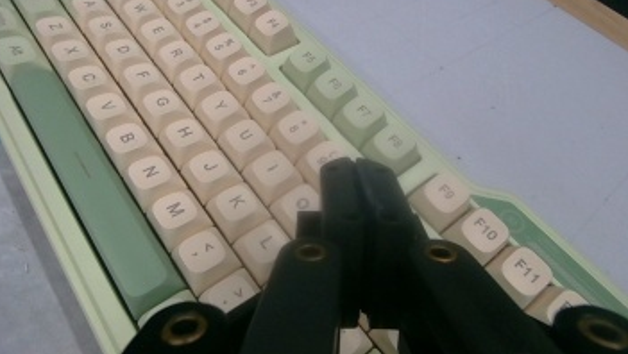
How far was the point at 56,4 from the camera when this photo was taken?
0.614 feet

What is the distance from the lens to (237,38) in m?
0.191

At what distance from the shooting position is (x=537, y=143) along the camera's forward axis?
22.2cm

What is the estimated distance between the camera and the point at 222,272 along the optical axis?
0.127 m

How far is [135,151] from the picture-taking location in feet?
0.482

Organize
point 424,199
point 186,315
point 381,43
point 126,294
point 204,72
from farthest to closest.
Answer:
point 381,43
point 204,72
point 424,199
point 126,294
point 186,315

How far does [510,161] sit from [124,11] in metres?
0.214

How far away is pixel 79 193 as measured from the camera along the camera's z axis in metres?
0.136

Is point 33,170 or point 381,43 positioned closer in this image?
point 33,170

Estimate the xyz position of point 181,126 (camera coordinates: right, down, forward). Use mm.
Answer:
(-52, -20, 155)

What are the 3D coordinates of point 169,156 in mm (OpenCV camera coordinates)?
(-57, -8, 155)

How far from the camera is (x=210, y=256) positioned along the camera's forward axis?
12.8 cm

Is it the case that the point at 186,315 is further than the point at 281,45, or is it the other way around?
the point at 281,45

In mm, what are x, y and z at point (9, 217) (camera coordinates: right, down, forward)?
(-121, 16, 156)

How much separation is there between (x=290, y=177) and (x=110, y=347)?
8.0 cm

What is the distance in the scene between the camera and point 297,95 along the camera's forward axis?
17.4cm

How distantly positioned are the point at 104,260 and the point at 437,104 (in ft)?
0.614

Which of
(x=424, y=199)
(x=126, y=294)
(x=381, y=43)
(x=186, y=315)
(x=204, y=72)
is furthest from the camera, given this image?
(x=381, y=43)

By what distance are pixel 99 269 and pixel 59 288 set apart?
2.9cm

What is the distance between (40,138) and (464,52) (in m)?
0.245

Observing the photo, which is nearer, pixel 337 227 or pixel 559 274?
pixel 337 227

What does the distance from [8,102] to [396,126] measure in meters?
0.160

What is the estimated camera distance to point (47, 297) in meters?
0.142
